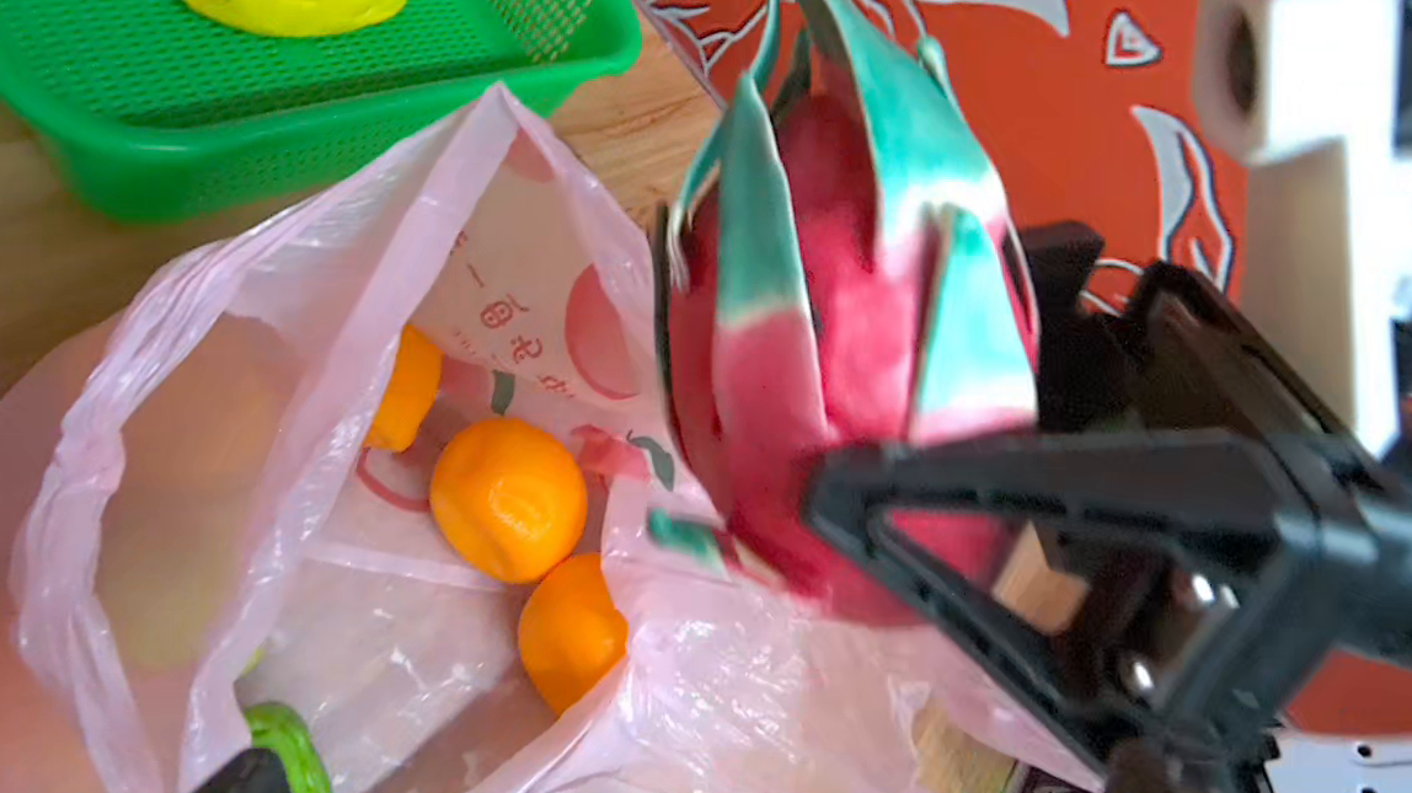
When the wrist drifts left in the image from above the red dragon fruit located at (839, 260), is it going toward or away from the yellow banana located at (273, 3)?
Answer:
toward
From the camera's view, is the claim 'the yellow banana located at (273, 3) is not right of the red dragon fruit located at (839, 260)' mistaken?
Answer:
no
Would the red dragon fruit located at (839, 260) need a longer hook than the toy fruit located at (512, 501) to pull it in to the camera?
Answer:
no
